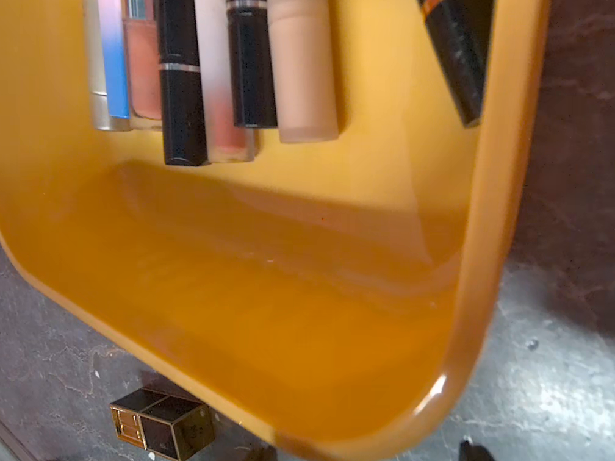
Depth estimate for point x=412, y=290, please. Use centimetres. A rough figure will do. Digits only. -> 14
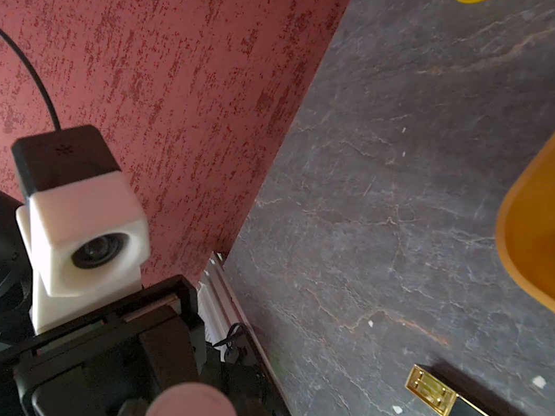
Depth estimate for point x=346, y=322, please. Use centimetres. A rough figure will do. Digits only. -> 45
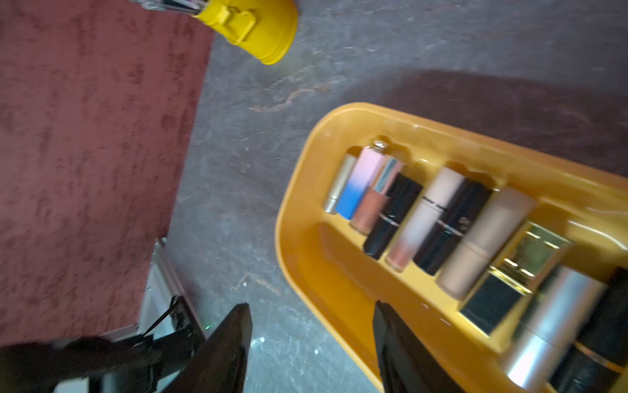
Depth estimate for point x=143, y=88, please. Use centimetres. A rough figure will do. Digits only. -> 49
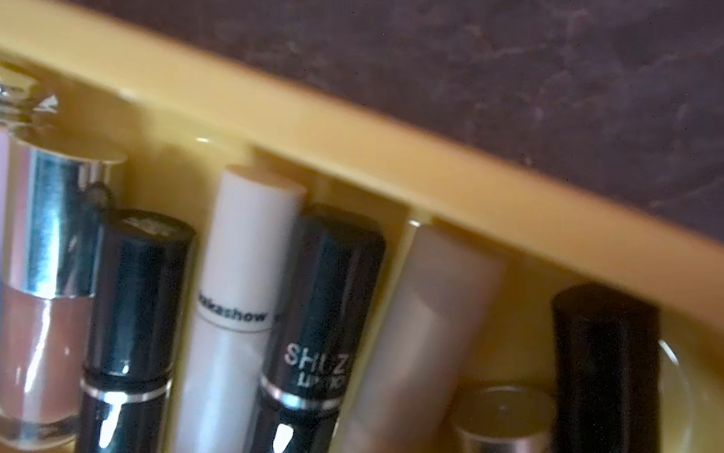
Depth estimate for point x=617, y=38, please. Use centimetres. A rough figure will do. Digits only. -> 9
